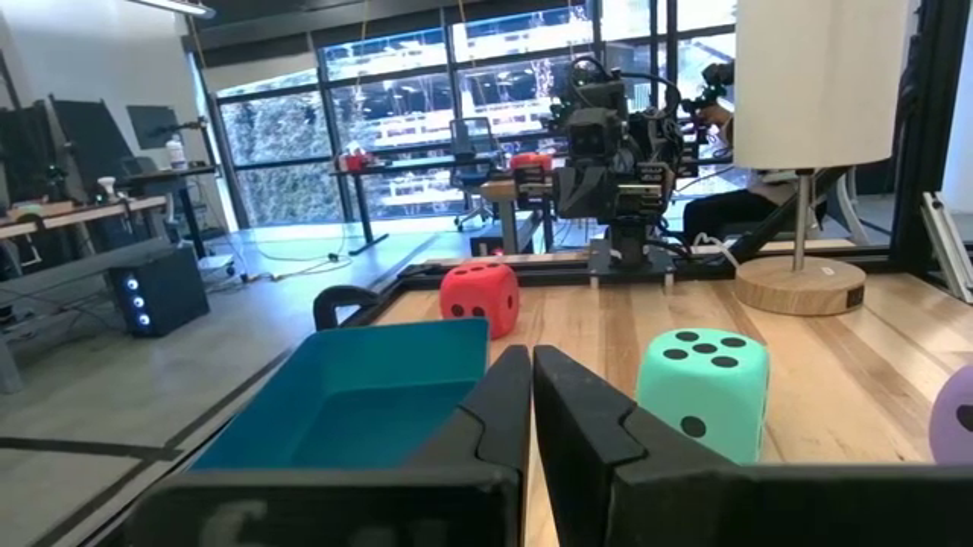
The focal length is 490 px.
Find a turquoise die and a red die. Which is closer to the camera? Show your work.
Turquoise die: at (700, 389), depth ≈ 32.9 cm
Red die: at (482, 294), depth ≈ 58.6 cm
Compare the depths: 32.9 < 58.6
Closer: turquoise die
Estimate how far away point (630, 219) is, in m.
0.71
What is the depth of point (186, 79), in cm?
462.4
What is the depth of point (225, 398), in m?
2.31
